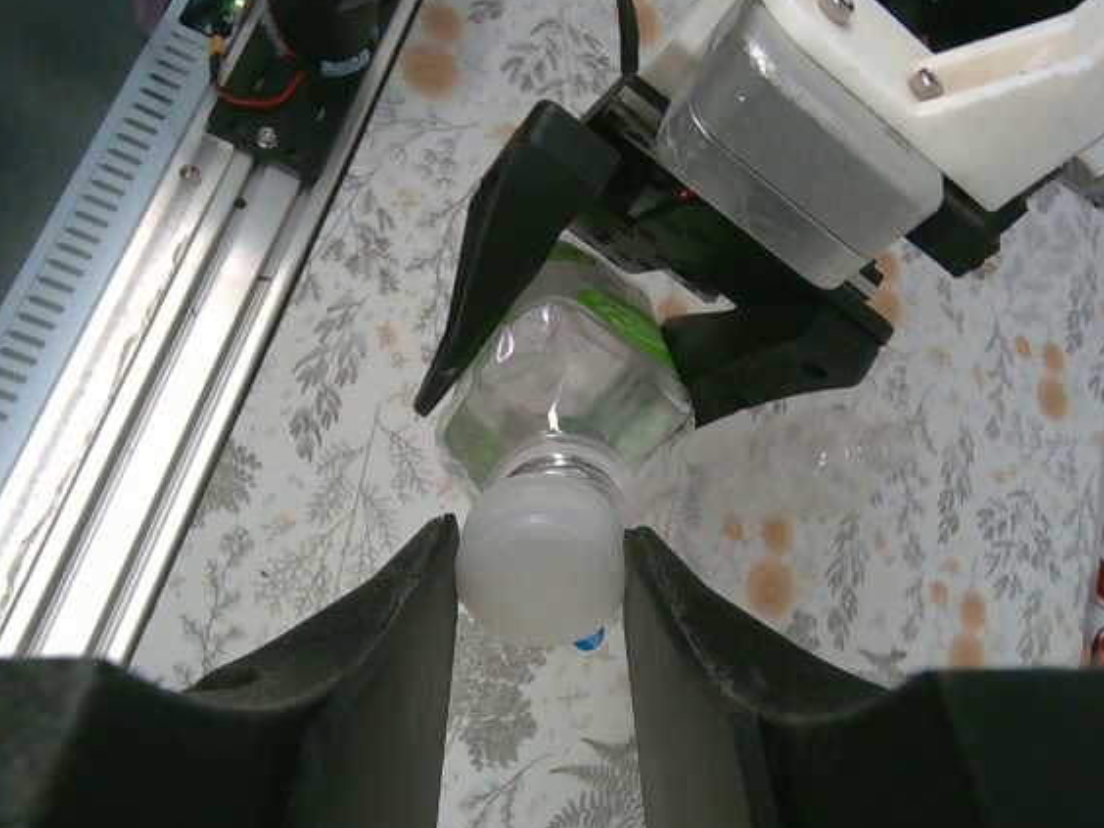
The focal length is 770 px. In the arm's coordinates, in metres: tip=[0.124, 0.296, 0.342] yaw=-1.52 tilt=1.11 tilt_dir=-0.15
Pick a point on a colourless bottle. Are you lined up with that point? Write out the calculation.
Colourless bottle: pixel (836, 449)
Going straight down, the gripper lands at: (540, 542)
Offset right in the picture ≈ 0.256 m
Offset up in the picture ≈ 0.073 m
Picture right, in the arm's axes = (cos(yaw), sin(yaw)) = (cos(-1.52), sin(-1.52)) = (0.051, -0.999)
Picture up, in the arm's axes = (-sin(yaw), cos(yaw)) = (0.999, 0.051)
Move = offset right × picture right + offset up × picture up = 0.256 × (0.051, -0.999) + 0.073 × (0.999, 0.051) = (0.086, -0.252) m
New position = tip + move = (0.124, 0.296) + (0.086, -0.252) = (0.210, 0.044) m
Distance to move = √(0.086² + (-0.252)²) = 0.266 m
Lined up (within 0.02 m)? 0.266 ≥ 0.02, so no
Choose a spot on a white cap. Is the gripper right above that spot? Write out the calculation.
White cap: pixel (537, 549)
Going straight down, the gripper lands at: (540, 542)
Offset right in the picture ≈ -0.004 m
Offset up in the picture ≈ -0.002 m
Picture right, in the arm's axes = (cos(yaw), sin(yaw)) = (cos(-1.52), sin(-1.52)) = (0.051, -0.999)
Picture up, in the arm's axes = (-sin(yaw), cos(yaw)) = (0.999, 0.051)
Move = offset right × picture right + offset up × picture up = -0.004 × (0.051, -0.999) + (-0.002) × (0.999, 0.051) = (-0.002, 0.004) m
New position = tip + move = (0.124, 0.296) + (-0.002, 0.004) = (0.122, 0.300) m
Distance to move = √((-0.002)² + 0.004²) = 0.004 m
Lined up (within 0.02 m)? 0.004 < 0.02, so yes
